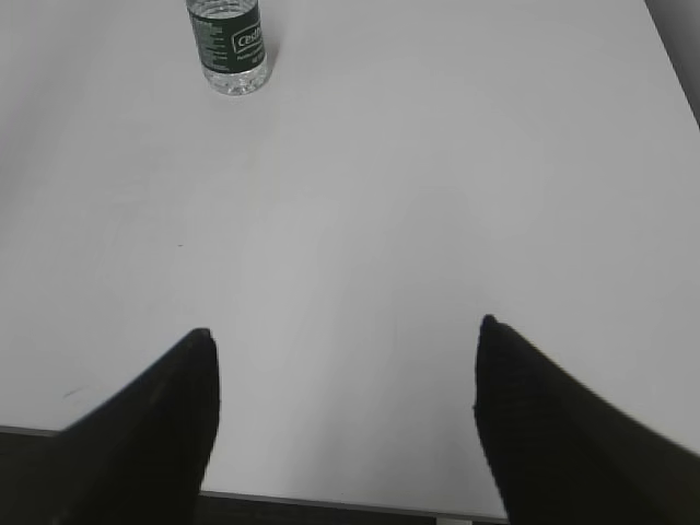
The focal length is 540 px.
### Next target the bottle: what gripper-frame move gets the fingertips there, in inches? No need to be exact.
Left 4 inches / up 1 inch / forward 16 inches

